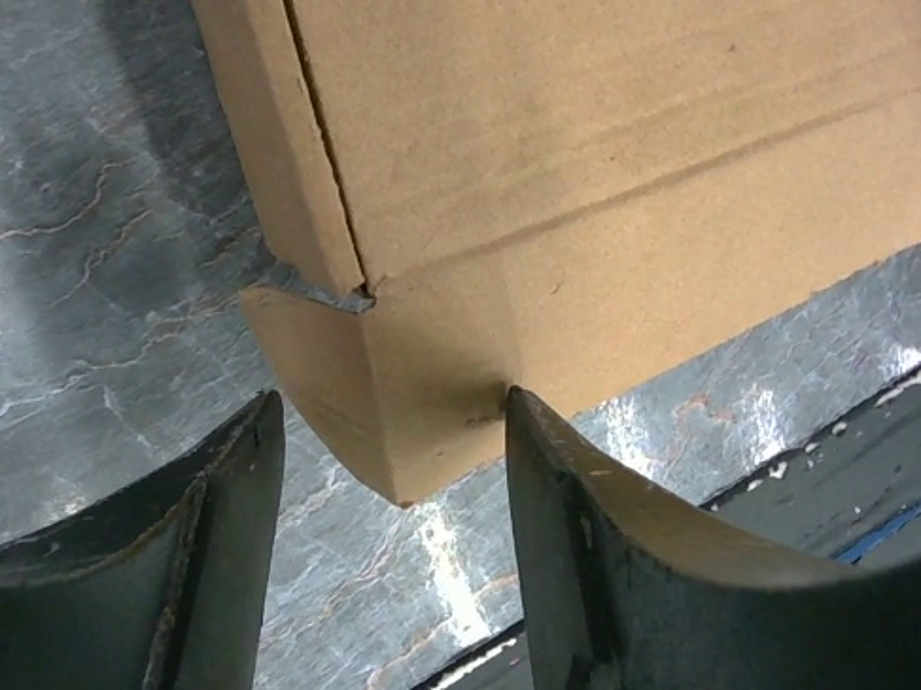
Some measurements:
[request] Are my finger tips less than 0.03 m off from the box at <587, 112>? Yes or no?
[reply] No.
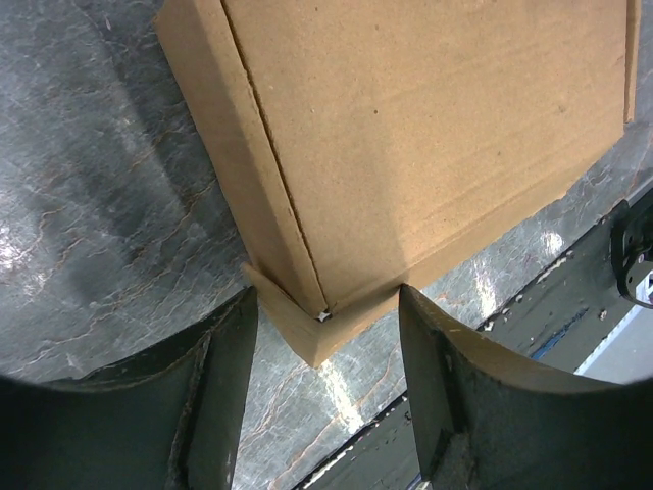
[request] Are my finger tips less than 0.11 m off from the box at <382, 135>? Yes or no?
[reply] Yes.
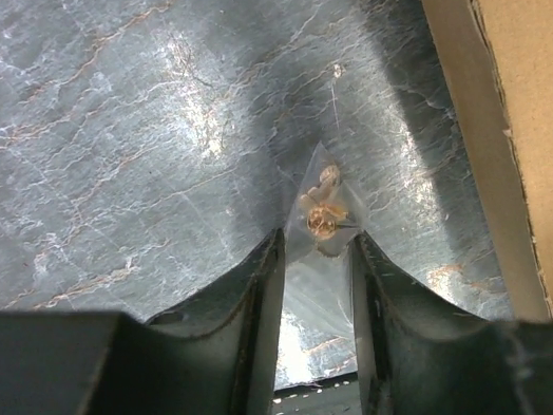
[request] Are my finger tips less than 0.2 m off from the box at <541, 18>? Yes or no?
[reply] Yes.
